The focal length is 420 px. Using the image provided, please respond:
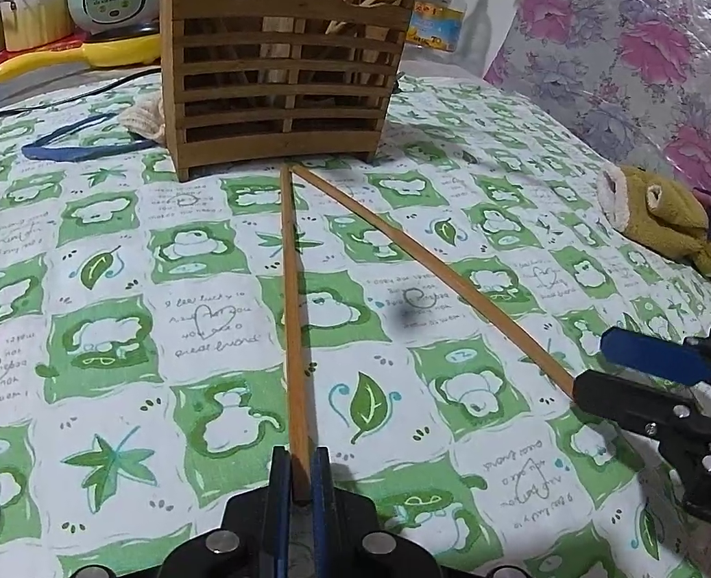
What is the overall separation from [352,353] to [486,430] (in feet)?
0.199

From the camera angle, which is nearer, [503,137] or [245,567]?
[245,567]

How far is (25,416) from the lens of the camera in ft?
0.354

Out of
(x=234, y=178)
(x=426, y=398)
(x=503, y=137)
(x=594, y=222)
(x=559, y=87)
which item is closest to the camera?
(x=426, y=398)

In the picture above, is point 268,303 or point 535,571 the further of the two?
point 268,303

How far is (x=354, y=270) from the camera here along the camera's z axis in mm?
200

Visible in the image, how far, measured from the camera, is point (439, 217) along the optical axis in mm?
254

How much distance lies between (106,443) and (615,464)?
203 millimetres

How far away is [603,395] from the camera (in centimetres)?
14.4

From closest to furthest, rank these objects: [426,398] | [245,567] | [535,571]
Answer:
[245,567]
[535,571]
[426,398]

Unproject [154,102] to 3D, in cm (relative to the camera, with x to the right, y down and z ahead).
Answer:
(-14.0, -14.3, 26.5)

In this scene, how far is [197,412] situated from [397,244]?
0.449 ft

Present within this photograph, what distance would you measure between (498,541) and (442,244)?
6.21 inches

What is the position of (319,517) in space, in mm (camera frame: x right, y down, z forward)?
(-7, 49, 82)

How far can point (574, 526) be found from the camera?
0.126 m

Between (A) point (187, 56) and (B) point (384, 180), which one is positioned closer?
(A) point (187, 56)

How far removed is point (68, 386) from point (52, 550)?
0.060m

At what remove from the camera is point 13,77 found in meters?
0.368

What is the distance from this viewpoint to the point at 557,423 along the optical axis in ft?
0.526

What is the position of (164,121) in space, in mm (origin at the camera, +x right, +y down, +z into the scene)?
(-132, -126, 267)

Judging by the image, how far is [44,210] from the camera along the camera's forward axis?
0.189 meters

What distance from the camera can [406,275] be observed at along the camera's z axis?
206 mm

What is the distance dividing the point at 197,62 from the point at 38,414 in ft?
0.618
